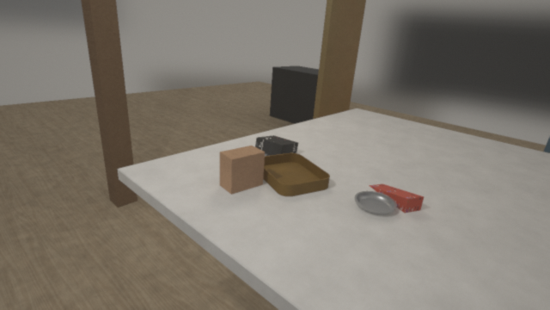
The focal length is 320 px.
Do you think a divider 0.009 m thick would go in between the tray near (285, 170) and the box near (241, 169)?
yes
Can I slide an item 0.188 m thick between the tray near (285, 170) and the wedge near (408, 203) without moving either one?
no
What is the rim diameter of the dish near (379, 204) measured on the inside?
about 0.076 m
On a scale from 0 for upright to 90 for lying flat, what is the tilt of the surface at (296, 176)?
about 90°
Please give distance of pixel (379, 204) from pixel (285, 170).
about 0.238 m
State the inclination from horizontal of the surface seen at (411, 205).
about 89°
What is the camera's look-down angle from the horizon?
about 22°
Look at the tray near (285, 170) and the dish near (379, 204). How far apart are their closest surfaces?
about 0.069 m
